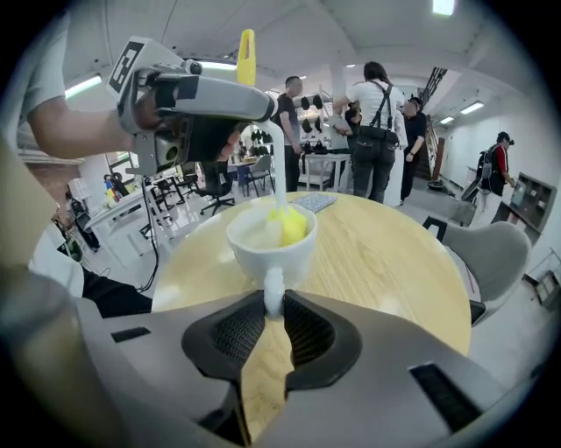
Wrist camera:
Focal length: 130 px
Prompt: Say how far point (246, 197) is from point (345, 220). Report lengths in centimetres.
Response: Just about 254.5 centimetres.

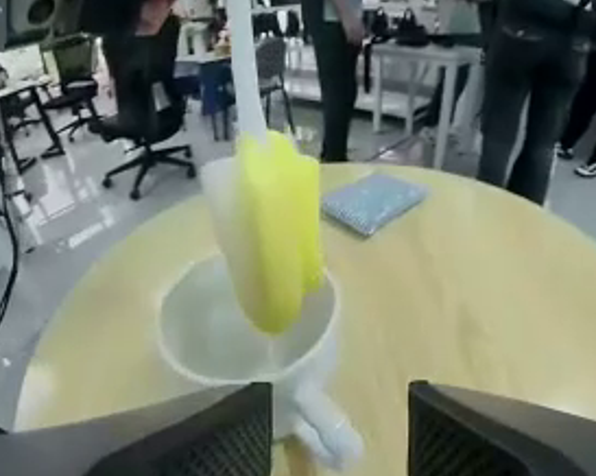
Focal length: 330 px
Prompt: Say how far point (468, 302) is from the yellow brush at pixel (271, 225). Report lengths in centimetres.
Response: Just about 21.7 centimetres.

